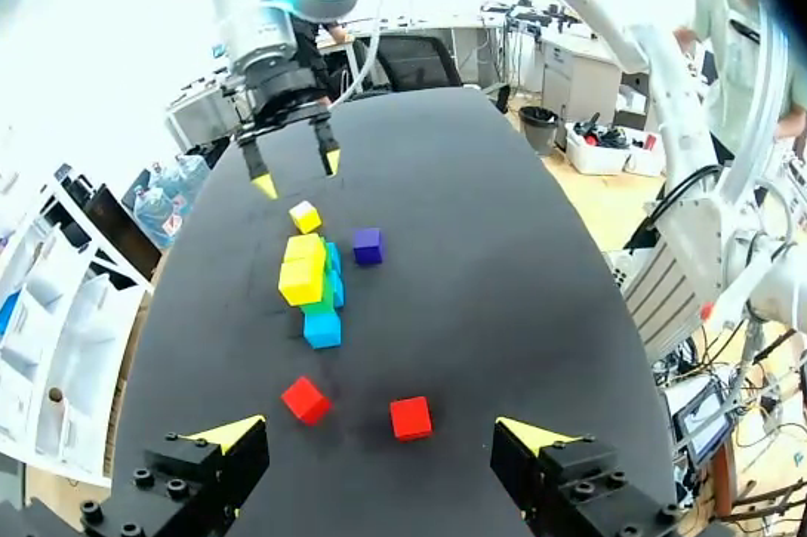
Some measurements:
How wide is the small red cube located at x=409, y=413 where the fingers would close on it in mm? Digits only. Answer: 30
Which is further off, the yellow cube located at x=299, y=275 or the purple cube located at x=369, y=253? Answer: purple cube
